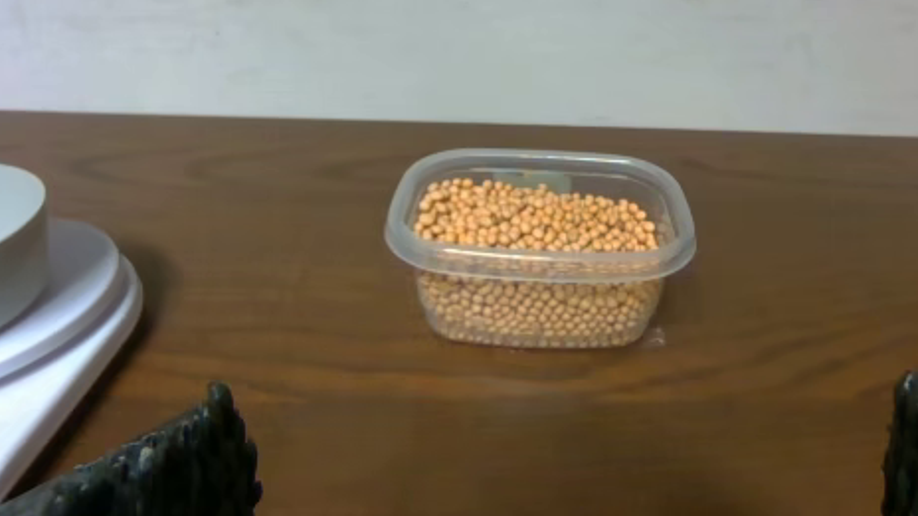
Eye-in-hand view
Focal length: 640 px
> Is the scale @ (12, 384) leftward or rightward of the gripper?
left
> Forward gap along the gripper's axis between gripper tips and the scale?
around 14.9 centimeters
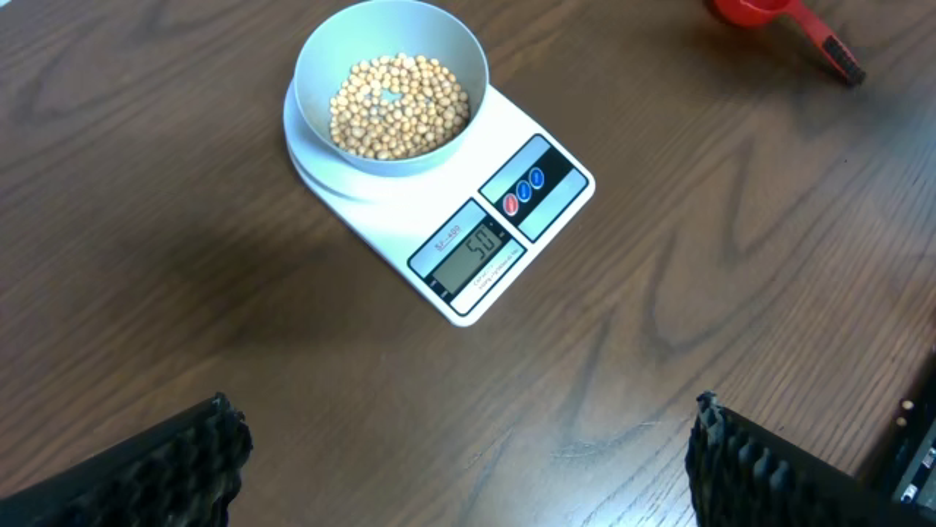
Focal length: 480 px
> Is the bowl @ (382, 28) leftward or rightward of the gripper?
left
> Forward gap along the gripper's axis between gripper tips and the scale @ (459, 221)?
around 24.5 centimeters
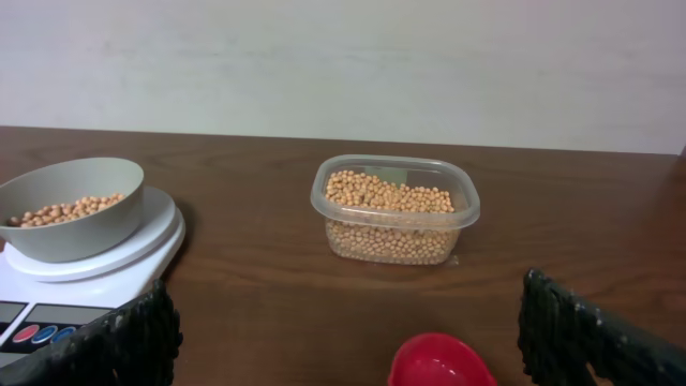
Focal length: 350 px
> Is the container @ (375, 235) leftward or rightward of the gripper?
right
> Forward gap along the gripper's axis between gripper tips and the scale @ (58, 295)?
around 15.0 centimeters
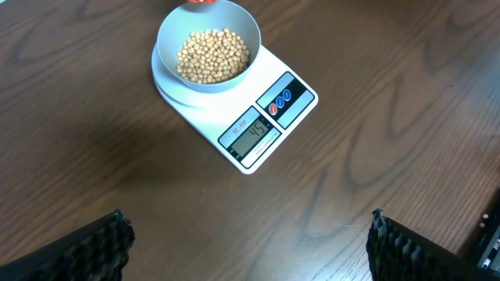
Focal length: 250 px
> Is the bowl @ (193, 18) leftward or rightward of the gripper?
left
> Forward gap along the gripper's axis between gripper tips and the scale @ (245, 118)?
around 24.4 centimeters
